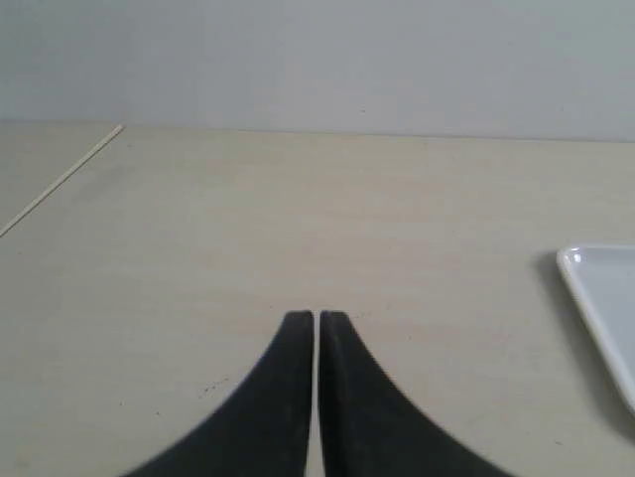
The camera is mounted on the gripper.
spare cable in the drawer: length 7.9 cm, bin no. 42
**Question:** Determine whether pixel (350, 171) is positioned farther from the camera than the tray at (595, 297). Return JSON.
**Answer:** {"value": true}

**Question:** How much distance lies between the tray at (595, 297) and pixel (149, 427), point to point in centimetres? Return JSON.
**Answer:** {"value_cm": 34.1}

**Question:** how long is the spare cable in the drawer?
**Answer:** The spare cable is 7.9 cm long.

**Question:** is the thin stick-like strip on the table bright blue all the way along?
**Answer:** No, it's light tan.

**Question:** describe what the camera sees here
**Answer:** A mostly bare light wooden tabletop with a thin tan strip at the left, part of a pale grey tray at the right, and dark gripper fingers at the bottom.

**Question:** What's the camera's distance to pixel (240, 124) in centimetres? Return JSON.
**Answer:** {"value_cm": 69.2}

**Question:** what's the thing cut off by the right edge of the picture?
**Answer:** It's a pale grey tray with a raised rim.

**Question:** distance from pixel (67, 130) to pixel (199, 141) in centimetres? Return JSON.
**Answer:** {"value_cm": 20.6}

